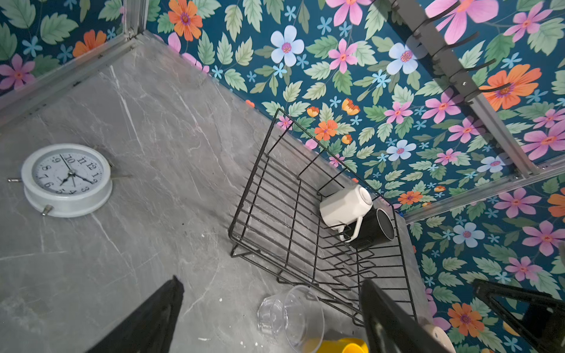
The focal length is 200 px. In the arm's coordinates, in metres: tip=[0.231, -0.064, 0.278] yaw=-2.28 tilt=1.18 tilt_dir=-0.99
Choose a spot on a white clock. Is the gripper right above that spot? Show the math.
White clock: pixel (65, 172)
Spot straight below the gripper: (161, 321)
Offset right in the picture ≈ -0.167 m
Offset up in the picture ≈ 0.148 m
Picture right, in the arm's axes = (cos(yaw), sin(yaw)) = (cos(-2.28), sin(-2.28)) = (-0.651, -0.759)
Picture up, in the arm's axes = (-sin(yaw), cos(yaw)) = (0.759, -0.651)
Move = offset right × picture right + offset up × picture up = -0.167 × (-0.651, -0.759) + 0.148 × (0.759, -0.651) = (0.221, 0.030) m
Goal = tip + move = (0.231, -0.064) + (0.221, 0.030) = (0.452, -0.034) m
Length of the move = √(0.221² + 0.030²) = 0.223 m
Lined up (within 0.02 m)? 0.223 ≥ 0.02, so no
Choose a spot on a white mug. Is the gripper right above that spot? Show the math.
White mug: pixel (344, 209)
Spot straight below the gripper: (161, 321)
Offset right in the picture ≈ 0.328 m
Offset up in the picture ≈ 0.210 m
Picture right, in the arm's axes = (cos(yaw), sin(yaw)) = (cos(-2.28), sin(-2.28)) = (-0.651, -0.759)
Picture up, in the arm's axes = (-sin(yaw), cos(yaw)) = (0.759, -0.651)
Move = offset right × picture right + offset up × picture up = 0.328 × (-0.651, -0.759) + 0.210 × (0.759, -0.651) = (-0.054, -0.386) m
Goal = tip + move = (0.231, -0.064) + (-0.054, -0.386) = (0.177, -0.450) m
Length of the move = √((-0.054)² + (-0.386)²) = 0.390 m
Lined up (within 0.02 m)? 0.390 ≥ 0.02, so no
